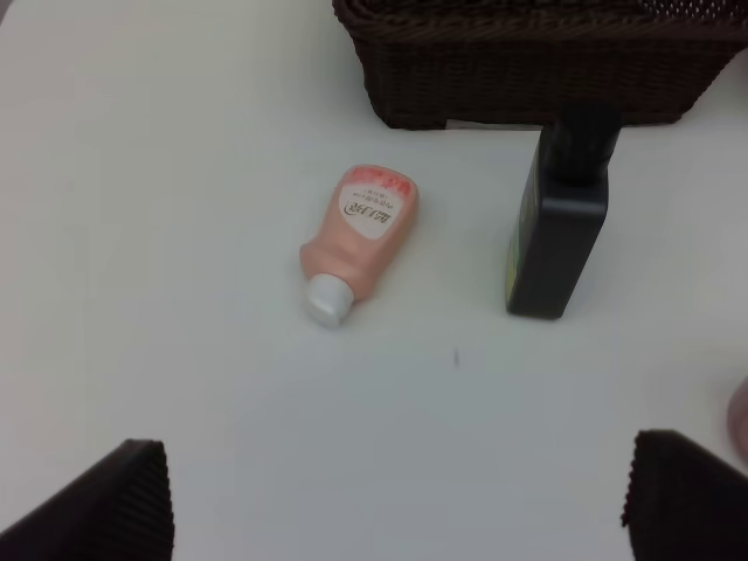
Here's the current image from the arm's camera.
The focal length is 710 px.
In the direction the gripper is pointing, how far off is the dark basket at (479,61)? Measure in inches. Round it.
15 inches

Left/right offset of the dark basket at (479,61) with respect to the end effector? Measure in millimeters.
right 65 millimeters

